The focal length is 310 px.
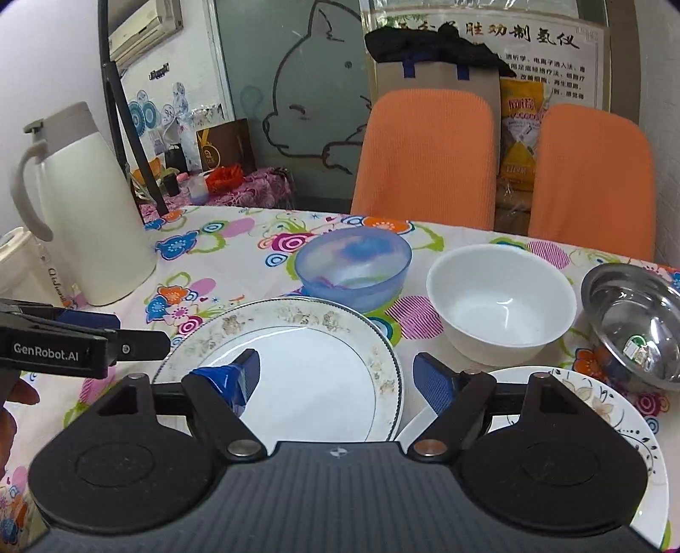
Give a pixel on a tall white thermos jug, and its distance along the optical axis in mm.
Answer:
(89, 212), 272 mm

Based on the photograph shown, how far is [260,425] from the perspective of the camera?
19.0 centimetres

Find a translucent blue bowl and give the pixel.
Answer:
(355, 267)

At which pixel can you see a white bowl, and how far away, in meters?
(502, 304), 0.245 meters

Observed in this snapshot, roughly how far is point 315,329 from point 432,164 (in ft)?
1.999

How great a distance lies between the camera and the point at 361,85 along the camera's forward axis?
1153 mm

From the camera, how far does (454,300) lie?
24.8 cm

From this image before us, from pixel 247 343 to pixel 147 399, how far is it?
0.176m

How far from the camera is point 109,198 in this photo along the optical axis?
0.962 feet

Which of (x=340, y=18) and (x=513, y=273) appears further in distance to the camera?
(x=340, y=18)

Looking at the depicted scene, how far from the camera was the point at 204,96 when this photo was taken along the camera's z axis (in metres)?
1.500

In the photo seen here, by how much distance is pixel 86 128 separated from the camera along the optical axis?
252mm

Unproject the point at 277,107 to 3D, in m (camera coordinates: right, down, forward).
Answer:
(-0.306, -0.831, 1.371)

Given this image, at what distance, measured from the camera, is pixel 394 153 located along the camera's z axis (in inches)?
29.54

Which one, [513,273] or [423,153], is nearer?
[513,273]

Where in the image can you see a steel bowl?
(633,323)

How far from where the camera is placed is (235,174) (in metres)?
1.358

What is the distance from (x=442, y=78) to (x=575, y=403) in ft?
3.403

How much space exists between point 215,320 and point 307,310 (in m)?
0.075

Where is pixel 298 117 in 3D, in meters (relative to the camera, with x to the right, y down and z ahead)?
(-0.200, -0.762, 1.363)
